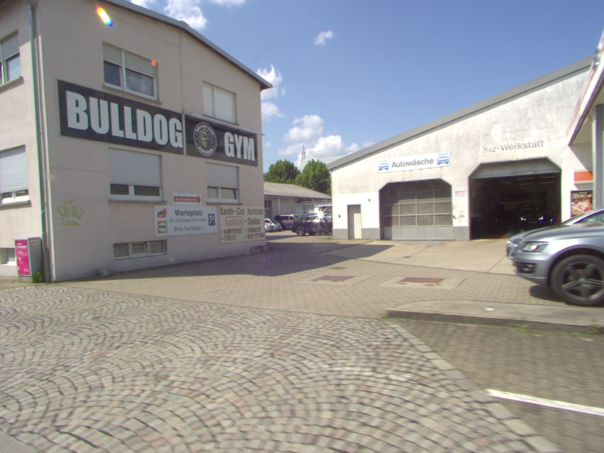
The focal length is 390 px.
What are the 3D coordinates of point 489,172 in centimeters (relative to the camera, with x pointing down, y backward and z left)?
(-265, -2046, -958)

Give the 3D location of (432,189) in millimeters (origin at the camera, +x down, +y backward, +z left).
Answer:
(-1961, -21843, -7159)

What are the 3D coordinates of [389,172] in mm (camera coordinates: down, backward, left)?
(-2939, -22522, -4976)

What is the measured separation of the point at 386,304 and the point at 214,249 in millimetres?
9958

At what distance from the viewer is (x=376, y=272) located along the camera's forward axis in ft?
34.6

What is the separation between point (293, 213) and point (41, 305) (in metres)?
51.5

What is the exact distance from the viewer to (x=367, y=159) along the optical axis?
76.1 feet

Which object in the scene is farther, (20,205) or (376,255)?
(376,255)

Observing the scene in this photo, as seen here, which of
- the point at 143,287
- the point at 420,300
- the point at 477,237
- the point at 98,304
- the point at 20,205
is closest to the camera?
the point at 420,300

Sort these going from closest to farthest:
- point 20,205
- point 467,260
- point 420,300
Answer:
1. point 420,300
2. point 20,205
3. point 467,260

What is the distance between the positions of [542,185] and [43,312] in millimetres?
42313

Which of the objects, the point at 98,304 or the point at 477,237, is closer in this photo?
the point at 98,304

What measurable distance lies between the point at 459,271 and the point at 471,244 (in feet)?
31.2

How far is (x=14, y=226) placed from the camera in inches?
437

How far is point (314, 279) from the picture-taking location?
9.23 metres

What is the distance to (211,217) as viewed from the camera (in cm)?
1507

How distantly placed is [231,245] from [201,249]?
1739mm

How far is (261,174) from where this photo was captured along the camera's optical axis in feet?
58.9

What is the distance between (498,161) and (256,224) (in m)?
12.3

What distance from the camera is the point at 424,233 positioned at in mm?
22147

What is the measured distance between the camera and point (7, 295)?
8.35 metres

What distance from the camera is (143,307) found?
660cm

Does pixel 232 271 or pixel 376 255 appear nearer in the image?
pixel 232 271
